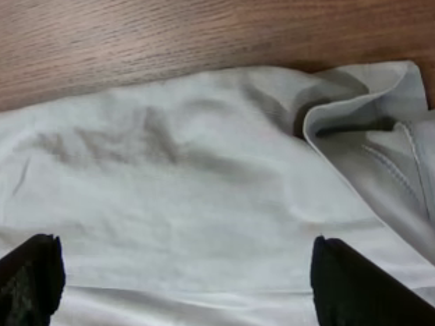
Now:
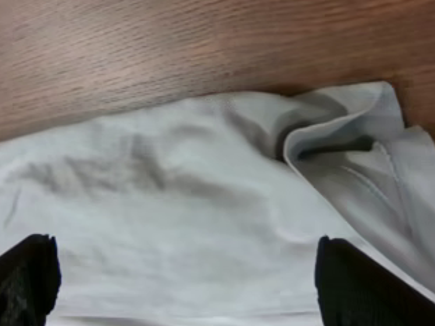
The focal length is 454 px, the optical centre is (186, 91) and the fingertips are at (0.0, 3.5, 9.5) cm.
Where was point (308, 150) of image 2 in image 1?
[327, 128]
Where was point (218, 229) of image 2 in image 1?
[230, 205]
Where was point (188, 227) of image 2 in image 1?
[200, 202]
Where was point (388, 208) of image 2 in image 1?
[408, 189]
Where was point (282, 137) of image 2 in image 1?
[301, 114]
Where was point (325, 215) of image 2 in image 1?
[343, 194]
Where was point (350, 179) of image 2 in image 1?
[371, 158]
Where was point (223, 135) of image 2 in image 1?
[240, 110]
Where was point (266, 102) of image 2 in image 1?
[286, 78]
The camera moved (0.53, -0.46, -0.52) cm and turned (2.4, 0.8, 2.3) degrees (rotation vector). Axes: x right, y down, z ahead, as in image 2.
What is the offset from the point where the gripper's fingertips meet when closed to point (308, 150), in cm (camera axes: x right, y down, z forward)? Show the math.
In image 1: (327, 128)
Lens distortion: small, but there's too little parallax to triangulate reliably
Depth ≈ 21.9 cm
Right of the camera = (x - centre x) · depth / focal length = (308 - 186) · 21.9 / 454 = 5.9 cm
Down from the camera = (y - centre y) · depth / focal length = (150 - 91) · 21.9 / 454 = 2.8 cm
From the fingertips = (right, down, depth) - fingertips = (5.9, 2.8, 21.9) - (0.0, 3.5, 9.5) = (5.9, -0.7, 12.4) cm
Between the fingers? no
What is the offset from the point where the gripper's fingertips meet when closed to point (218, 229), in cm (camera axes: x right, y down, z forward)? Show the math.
In image 1: (230, 205)
Lens distortion: small, but there's too little parallax to triangulate reliably
Depth ≈ 24.3 cm
Right of the camera = (x - centre x) · depth / focal length = (218 - 186) · 24.3 / 454 = 1.7 cm
Down from the camera = (y - centre y) · depth / focal length = (229 - 91) · 24.3 / 454 = 7.4 cm
From the fingertips = (right, down, depth) - fingertips = (1.7, 7.4, 24.3) - (0.0, 3.5, 9.5) = (1.7, 3.9, 14.8) cm
Between the fingers? no
